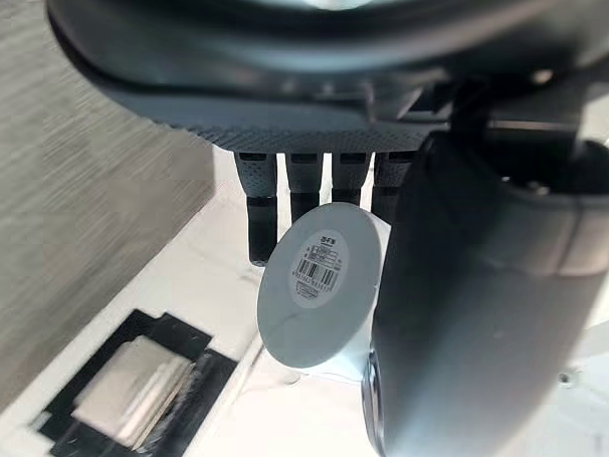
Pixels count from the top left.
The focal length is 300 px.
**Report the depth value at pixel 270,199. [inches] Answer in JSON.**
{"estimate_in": 6}

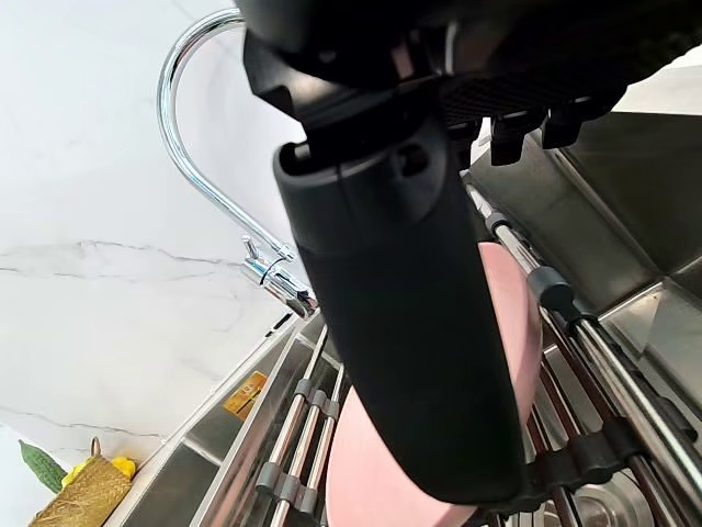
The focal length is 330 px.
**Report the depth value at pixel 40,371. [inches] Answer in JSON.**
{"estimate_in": 21}

